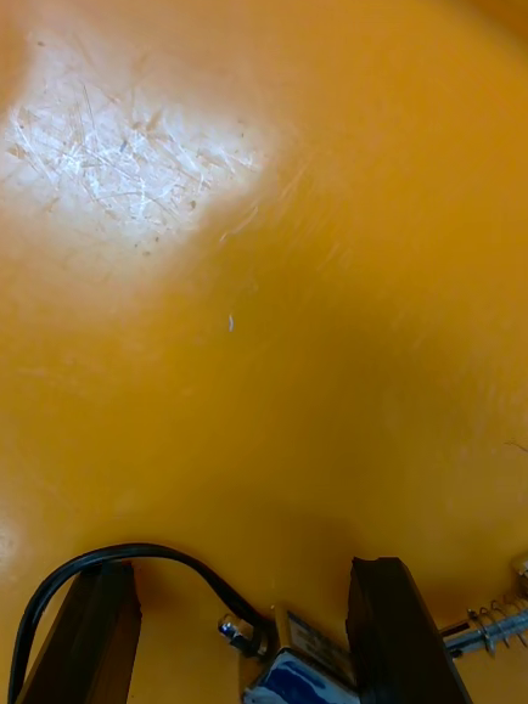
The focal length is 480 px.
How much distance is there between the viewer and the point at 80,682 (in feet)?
0.237

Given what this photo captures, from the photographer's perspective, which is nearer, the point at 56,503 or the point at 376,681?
the point at 376,681

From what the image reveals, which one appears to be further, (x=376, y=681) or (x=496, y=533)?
(x=496, y=533)

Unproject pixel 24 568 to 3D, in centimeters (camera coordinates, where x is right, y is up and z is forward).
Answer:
(-5.3, -4.8, 10.4)

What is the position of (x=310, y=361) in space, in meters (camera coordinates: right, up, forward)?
(0.010, -0.002, 0.100)

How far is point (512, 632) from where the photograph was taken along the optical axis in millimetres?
100

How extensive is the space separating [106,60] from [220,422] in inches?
2.97

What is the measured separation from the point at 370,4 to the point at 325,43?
0.44 inches

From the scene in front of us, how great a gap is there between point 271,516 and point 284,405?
2.5 centimetres

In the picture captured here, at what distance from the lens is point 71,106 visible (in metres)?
0.091

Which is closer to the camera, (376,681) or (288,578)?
(376,681)

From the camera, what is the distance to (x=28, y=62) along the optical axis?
9.0 cm

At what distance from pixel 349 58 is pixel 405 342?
5.7 centimetres

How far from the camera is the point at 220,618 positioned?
10.6 cm

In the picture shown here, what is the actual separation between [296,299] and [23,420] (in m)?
0.063

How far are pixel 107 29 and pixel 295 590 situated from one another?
0.401ft

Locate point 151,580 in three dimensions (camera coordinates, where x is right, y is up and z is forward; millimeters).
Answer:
(-25, -51, 105)

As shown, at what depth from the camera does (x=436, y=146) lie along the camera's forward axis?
0.312 feet

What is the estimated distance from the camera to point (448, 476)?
104 millimetres

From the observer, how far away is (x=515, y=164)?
0.096 meters

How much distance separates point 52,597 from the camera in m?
0.104
